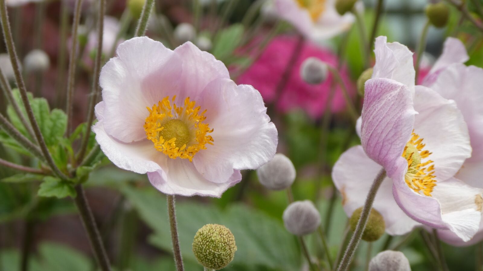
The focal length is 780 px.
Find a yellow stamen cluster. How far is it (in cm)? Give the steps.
Location: (177, 128)
Edge pixels: (147, 107), (212, 144)
Span in the image = sqrt((212 - 147)^2 + (144 - 107)^2) = 75 px
Actual span ≈ 2.6 cm
Distance = focal length * actual span / span in the image = 780 * 2.6 / 75 = 27.0 cm
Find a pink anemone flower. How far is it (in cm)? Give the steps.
Location: (181, 119)
Edge pixels: (100, 77), (265, 162)
Span in the image = sqrt((265 - 100)^2 + (162 - 77)^2) = 186 px
Actual span ≈ 6.1 cm
Distance = focal length * actual span / span in the image = 780 * 6.1 / 186 = 25.6 cm
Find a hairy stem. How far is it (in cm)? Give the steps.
Location: (361, 222)
Edge pixels: (342, 270), (382, 169)
Span in the image = sqrt((382 - 342)^2 + (270 - 169)^2) = 109 px
Actual span ≈ 3.3 cm
Distance = focal length * actual span / span in the image = 780 * 3.3 / 109 = 23.6 cm
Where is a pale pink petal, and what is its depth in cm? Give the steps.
Location: (136, 86)
Edge pixels: (114, 136), (156, 41)
Span in the image = sqrt((156 - 114)^2 + (136 - 41)^2) = 104 px
Actual span ≈ 3.4 cm
Distance = focal length * actual span / span in the image = 780 * 3.4 / 104 = 25.5 cm
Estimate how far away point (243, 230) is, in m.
0.381
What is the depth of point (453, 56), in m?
0.286
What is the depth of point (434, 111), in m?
0.272
